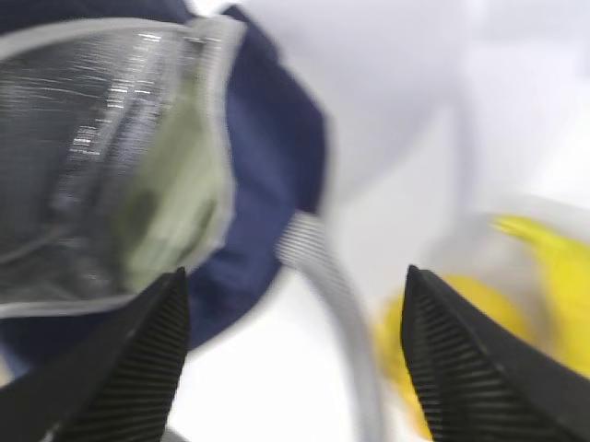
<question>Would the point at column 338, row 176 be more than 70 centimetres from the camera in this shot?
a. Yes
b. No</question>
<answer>b</answer>
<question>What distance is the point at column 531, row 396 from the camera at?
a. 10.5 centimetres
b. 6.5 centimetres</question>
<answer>b</answer>
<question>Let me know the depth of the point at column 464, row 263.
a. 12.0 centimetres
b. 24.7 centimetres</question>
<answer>b</answer>
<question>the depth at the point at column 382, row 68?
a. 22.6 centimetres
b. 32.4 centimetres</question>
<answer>b</answer>
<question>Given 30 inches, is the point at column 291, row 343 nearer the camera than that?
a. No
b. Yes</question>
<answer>b</answer>
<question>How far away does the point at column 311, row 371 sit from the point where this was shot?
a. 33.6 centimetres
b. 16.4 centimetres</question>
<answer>a</answer>
